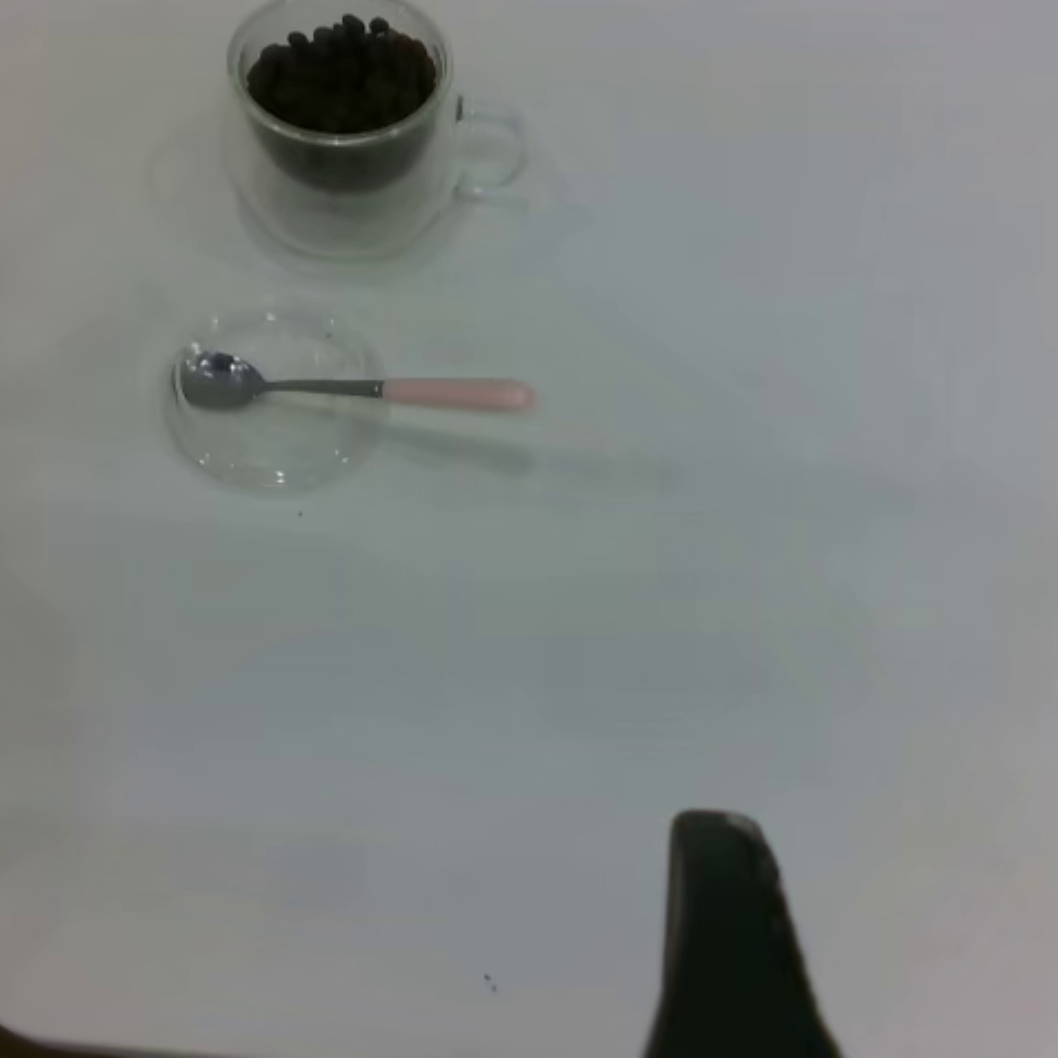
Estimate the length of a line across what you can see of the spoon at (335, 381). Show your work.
Physical size ~ 13.4 cm
Edge pixels: (181, 381), (516, 381)
Apparent size = 516 - 181 = 335 px
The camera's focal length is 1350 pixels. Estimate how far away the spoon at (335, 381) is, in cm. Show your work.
Distance from the camera = focal length * physical size / apparent size = 1350 * 13.4 / 335 = 54.0 cm
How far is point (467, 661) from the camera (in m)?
0.494
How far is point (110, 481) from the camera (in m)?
0.521
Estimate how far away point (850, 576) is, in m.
0.517
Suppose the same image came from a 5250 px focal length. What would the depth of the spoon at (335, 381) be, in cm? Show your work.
Distance from the camera = focal length * physical size / apparent size = 5250 * 13.4 / 335 = 210.0 cm
